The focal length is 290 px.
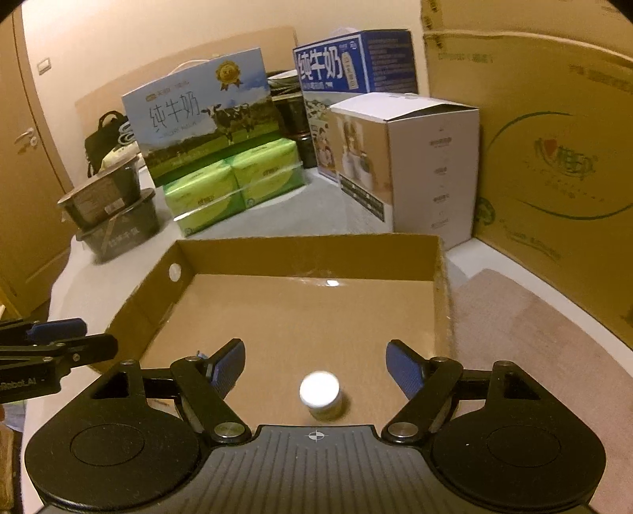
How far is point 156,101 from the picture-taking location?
40.1 centimetres

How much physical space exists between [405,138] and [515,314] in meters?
0.21

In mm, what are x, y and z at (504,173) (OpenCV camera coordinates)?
(213, -114, 273)

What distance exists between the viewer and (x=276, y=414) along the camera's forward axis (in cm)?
23.6

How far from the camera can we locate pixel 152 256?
1.599 feet

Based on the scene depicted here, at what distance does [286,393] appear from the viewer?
25.1 cm

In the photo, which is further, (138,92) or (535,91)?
(138,92)

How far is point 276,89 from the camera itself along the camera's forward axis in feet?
3.78

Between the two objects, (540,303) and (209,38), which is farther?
(209,38)

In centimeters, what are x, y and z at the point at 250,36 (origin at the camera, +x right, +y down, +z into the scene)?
(-37.2, -134.5, 124.6)

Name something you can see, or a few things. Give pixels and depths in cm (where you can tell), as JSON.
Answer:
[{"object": "white cap", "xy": [320, 393], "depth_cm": 21.0}, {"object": "door", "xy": [23, 131]}]

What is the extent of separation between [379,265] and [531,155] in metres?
0.21

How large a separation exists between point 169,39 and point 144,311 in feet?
5.29

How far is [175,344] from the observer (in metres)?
0.32

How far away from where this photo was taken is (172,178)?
19.54 inches

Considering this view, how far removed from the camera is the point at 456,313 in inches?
11.01

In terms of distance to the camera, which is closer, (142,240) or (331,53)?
(331,53)

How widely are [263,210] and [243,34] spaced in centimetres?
145.1
